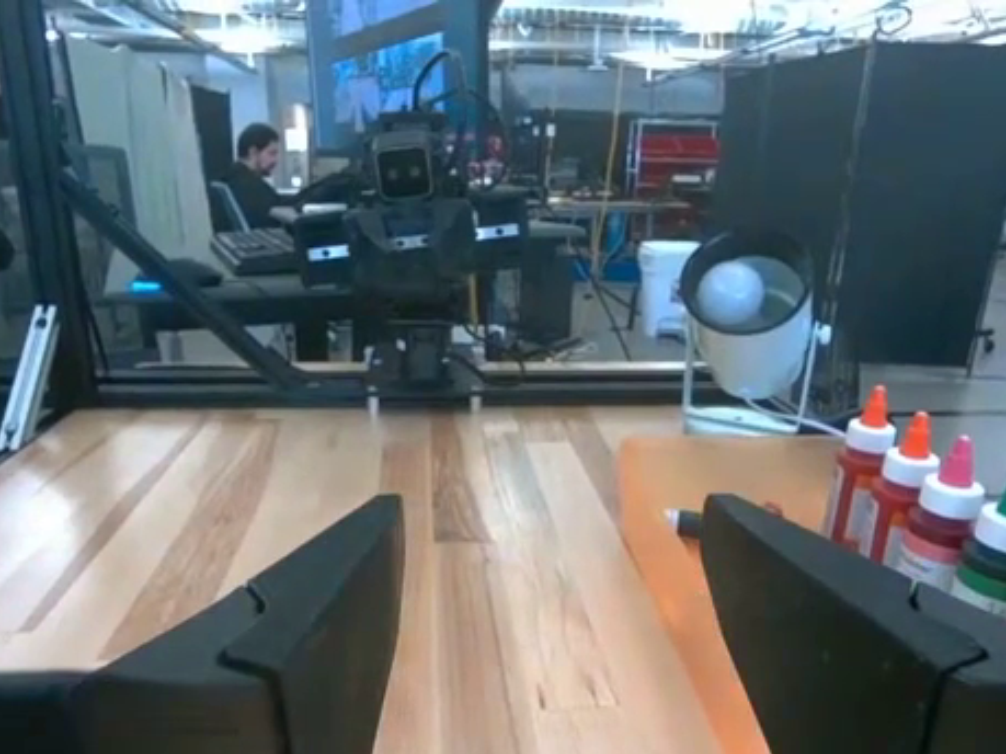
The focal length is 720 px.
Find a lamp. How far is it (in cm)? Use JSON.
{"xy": [755, 332], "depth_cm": 62.5}
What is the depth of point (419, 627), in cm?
40.2
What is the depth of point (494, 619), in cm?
41.2
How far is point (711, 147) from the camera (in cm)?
424.5
